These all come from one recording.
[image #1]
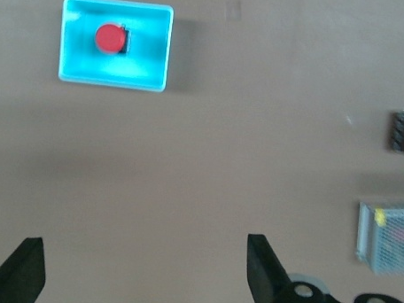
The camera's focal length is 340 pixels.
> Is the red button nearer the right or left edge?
left
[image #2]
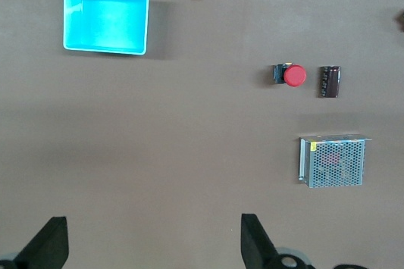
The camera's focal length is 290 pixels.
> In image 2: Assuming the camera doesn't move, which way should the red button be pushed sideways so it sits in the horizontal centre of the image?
left
